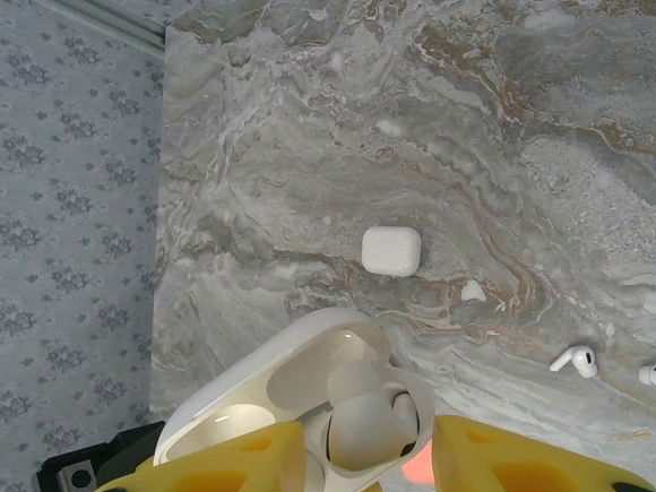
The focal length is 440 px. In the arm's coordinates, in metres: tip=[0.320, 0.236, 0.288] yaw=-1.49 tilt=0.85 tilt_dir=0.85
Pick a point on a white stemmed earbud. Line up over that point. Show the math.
White stemmed earbud: pixel (373, 424)
Where the gripper would land: (368, 439)
Error right in the picture ≈ 0.001 m
Error up in the picture ≈ 0.003 m
Picture right, in the arm's axes = (cos(yaw), sin(yaw)) = (cos(-1.49), sin(-1.49)) = (0.081, -0.997)
Picture up, in the arm's axes = (-sin(yaw), cos(yaw)) = (0.997, 0.081)
Move = error right × picture right + error up × picture up = 0.001 × (0.081, -0.997) + 0.003 × (0.997, 0.081) = (0.003, -0.001) m
Goal = tip + move = (0.320, 0.236) + (0.003, -0.001) = (0.323, 0.235) m
Length of the move = √(0.003² + (-0.001)²) = 0.003 m
Lined up already (within 0.02 m)? 0.003 < 0.02, so yes
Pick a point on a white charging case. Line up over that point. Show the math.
White charging case: pixel (277, 385)
Where the gripper would land: (368, 439)
Error right in the picture ≈ -0.016 m
Error up in the picture ≈ 0.011 m
Picture right, in the arm's axes = (cos(yaw), sin(yaw)) = (cos(-1.49), sin(-1.49)) = (0.081, -0.997)
Picture up, in the arm's axes = (-sin(yaw), cos(yaw)) = (0.997, 0.081)
Move = error right × picture right + error up × picture up = -0.016 × (0.081, -0.997) + 0.011 × (0.997, 0.081) = (0.010, 0.017) m
Goal = tip + move = (0.320, 0.236) + (0.010, 0.017) = (0.330, 0.253) m
Length of the move = √(0.010² + 0.017²) = 0.01972 m
Lined up already (within 0.02 m)? 0.01972 < 0.02, so yes
